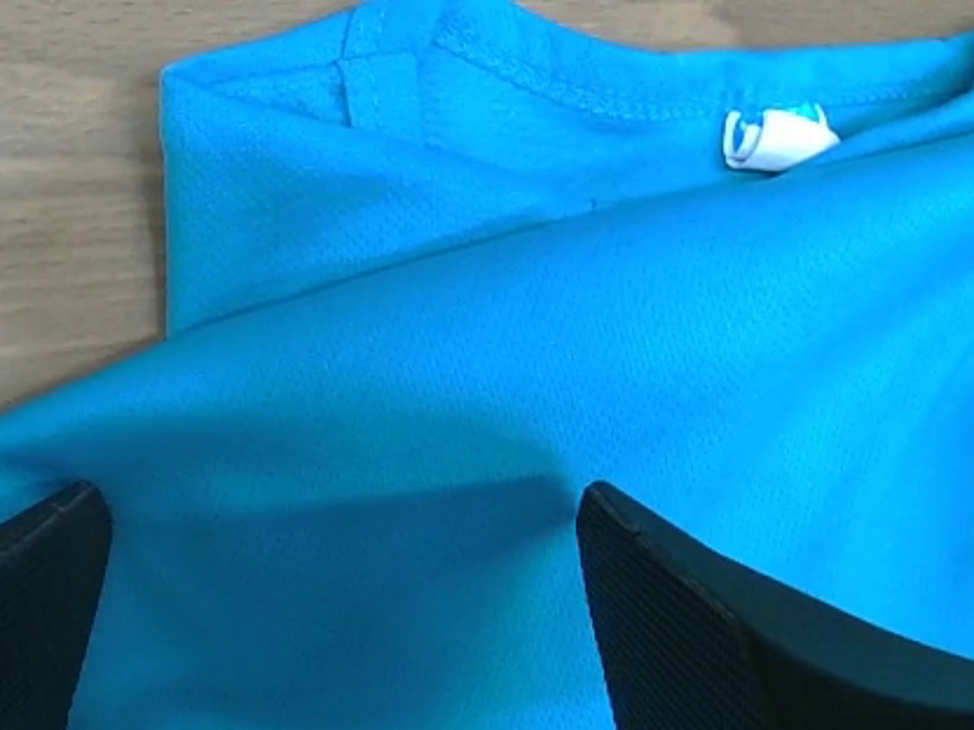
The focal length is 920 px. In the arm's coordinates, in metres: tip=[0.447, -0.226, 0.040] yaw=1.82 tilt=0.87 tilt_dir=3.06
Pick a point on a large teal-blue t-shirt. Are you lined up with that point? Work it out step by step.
Large teal-blue t-shirt: at (476, 274)
Where the gripper would land, going straight down: (336, 505)
Offset right in the picture: about 0.023 m
Offset up in the picture: about 0.037 m
Picture right, in the arm's axes = (cos(yaw), sin(yaw)) = (cos(1.82), sin(1.82)) = (-0.247, 0.969)
Picture up, in the arm's axes = (-sin(yaw), cos(yaw)) = (-0.969, -0.247)
Move = offset right * picture right + offset up * picture up = 0.023 * (-0.247, 0.969) + 0.037 * (-0.969, -0.247) = (-0.042, 0.013) m
New position = tip + move = (0.447, -0.226) + (-0.042, 0.013) = (0.405, -0.213) m
Distance to move = sqrt((-0.042)^2 + 0.013^2) = 0.044 m
Lined up (within 0.02 m)? 0.044 >= 0.02, so no
